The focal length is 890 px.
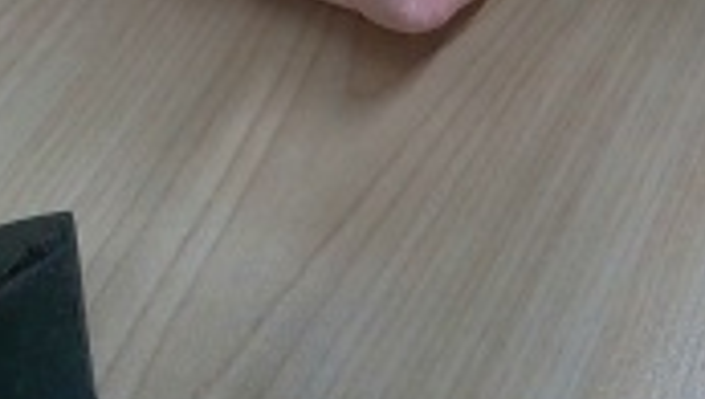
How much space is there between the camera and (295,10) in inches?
5.79

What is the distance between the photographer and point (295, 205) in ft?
0.418

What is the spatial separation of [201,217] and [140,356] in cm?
2.2

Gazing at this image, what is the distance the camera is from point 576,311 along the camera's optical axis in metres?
0.114

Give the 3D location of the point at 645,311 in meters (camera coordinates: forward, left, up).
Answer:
(0.113, -0.038, -0.015)

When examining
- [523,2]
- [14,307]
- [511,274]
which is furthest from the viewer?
[523,2]

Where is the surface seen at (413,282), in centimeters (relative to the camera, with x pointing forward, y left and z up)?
(11.9, -0.8, -1.1)

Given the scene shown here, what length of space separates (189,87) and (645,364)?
0.262 ft

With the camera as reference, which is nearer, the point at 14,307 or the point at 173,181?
the point at 14,307

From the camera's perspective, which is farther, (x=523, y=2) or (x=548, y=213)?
(x=523, y=2)

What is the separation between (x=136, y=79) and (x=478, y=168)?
5.6 cm

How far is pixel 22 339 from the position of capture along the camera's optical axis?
81 mm

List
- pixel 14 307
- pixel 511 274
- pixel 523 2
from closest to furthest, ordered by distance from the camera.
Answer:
pixel 14 307 < pixel 511 274 < pixel 523 2

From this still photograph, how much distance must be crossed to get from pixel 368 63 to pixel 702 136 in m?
0.052

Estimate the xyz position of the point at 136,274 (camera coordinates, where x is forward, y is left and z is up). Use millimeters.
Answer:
(125, 29, -10)

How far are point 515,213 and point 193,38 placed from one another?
6.1 centimetres

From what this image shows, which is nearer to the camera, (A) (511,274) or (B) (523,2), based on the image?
(A) (511,274)

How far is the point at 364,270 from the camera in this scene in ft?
0.396

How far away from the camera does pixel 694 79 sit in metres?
0.131

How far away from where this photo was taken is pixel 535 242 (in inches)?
4.71

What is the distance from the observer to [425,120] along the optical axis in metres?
0.132

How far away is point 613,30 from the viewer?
0.450ft

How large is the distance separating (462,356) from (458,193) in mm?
25
